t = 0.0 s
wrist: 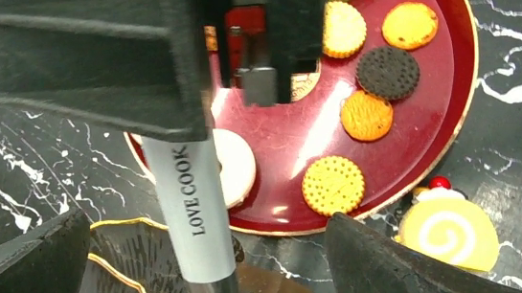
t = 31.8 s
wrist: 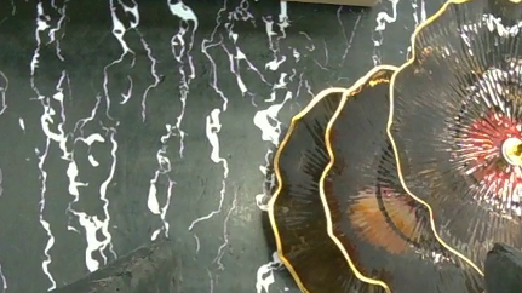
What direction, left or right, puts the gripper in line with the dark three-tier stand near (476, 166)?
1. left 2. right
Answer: 2
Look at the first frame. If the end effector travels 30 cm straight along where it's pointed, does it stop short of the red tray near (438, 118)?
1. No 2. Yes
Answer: 1
